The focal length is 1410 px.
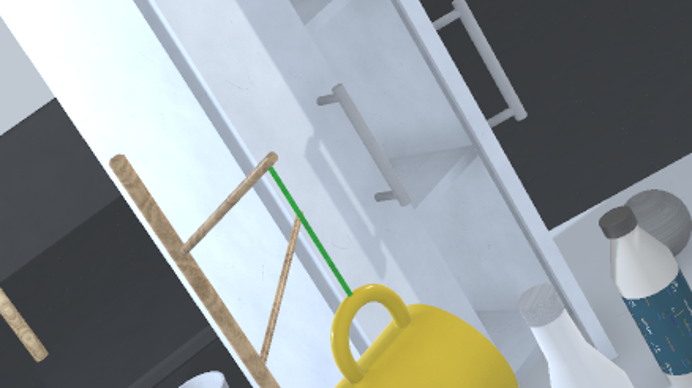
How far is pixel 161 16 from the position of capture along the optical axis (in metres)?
1.132

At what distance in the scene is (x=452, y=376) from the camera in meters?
0.750

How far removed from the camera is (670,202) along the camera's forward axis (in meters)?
1.419

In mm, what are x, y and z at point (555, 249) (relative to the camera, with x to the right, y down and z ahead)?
(191, 51, 1296)

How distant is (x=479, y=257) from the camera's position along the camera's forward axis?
1481 mm

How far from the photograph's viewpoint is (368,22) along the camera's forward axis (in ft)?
4.460

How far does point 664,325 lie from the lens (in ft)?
4.003

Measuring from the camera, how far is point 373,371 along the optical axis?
755 mm

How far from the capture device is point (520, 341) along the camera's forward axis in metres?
1.438

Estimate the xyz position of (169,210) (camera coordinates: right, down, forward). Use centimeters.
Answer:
(-16.3, 1.5, 129.5)

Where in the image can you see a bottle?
(661, 302)
